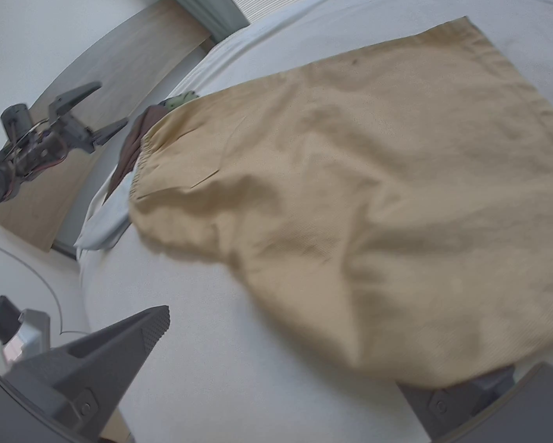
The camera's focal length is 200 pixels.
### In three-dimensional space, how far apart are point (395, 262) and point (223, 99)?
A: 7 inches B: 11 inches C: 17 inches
B: 11 inches

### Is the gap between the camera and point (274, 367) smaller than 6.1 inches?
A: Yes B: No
A: Yes

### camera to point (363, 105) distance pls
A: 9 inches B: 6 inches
B: 6 inches

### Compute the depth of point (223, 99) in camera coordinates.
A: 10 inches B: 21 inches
A: 10 inches

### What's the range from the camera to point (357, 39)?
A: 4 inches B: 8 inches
B: 8 inches

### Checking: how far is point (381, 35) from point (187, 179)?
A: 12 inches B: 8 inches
A: 12 inches

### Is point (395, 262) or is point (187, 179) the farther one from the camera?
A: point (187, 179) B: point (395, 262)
A: point (187, 179)

